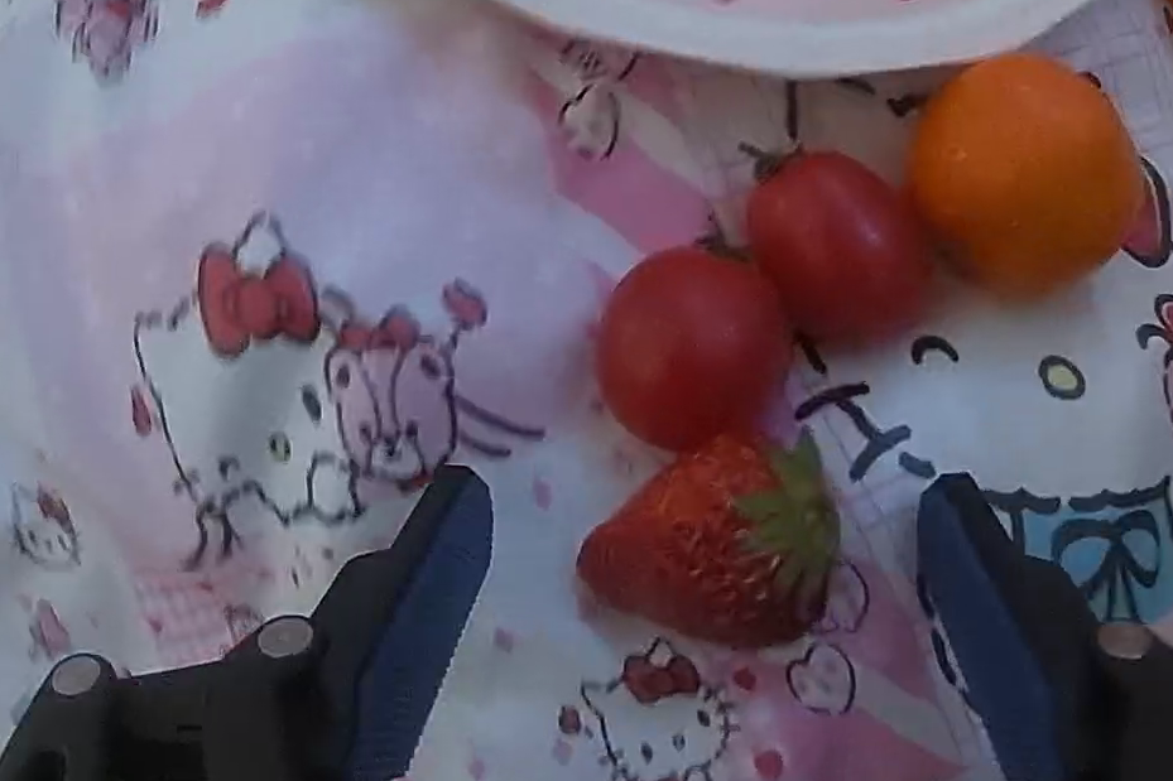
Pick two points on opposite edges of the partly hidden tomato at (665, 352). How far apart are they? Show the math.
True size: about 3.2 cm
Endpoints: (596, 375), (785, 315)
Size in pixels = sqrt((785 - 596)^2 + (375 - 315)^2) = 198 px
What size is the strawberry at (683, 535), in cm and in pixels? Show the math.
True size: about 3.5 cm
Endpoints: (592, 531), (836, 544)
Size in pixels = sqrt((836 - 592)^2 + (544 - 531)^2) = 244 px
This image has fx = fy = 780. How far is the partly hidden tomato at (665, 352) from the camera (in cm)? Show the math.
Distance from the camera = focal length * true size / size in pixels = 780 * 3.2 / 198 = 12.6 cm
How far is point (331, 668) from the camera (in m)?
0.067
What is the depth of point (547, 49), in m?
0.140
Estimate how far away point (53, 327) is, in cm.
11.1
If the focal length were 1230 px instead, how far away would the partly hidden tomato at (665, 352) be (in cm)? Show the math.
Distance from the camera = focal length * true size / size in pixels = 1230 * 3.2 / 198 = 19.9 cm
